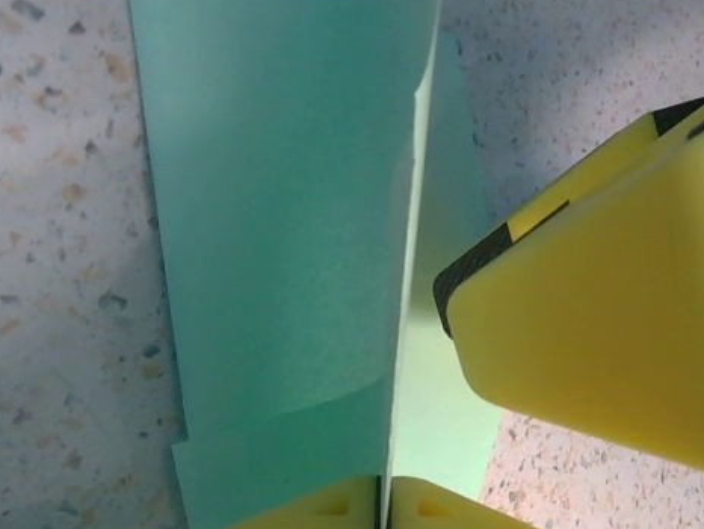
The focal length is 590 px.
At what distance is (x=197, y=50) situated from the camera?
12.2cm

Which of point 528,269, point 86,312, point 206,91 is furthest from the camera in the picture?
point 206,91

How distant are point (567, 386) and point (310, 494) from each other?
1.50 inches

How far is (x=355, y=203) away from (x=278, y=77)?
0.033 meters

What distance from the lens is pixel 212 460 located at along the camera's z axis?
10.5 centimetres

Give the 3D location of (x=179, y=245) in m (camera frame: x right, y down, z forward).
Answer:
(-0.032, -0.003, 0.111)

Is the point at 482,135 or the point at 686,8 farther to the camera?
the point at 686,8

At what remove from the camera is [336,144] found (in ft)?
0.456

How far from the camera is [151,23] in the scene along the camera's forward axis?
117mm

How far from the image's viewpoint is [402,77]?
0.517ft

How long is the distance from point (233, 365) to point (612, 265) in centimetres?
7.4

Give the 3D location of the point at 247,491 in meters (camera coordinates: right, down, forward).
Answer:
(-0.019, 0.042, 0.108)

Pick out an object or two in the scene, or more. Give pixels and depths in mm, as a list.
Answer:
- paper plane (284,201): 127 mm

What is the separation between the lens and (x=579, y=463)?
0.169 meters

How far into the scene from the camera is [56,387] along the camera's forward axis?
0.094 metres

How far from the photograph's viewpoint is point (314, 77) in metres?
0.139

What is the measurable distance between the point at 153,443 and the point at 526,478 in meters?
0.101

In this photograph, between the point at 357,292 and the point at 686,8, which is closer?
the point at 357,292
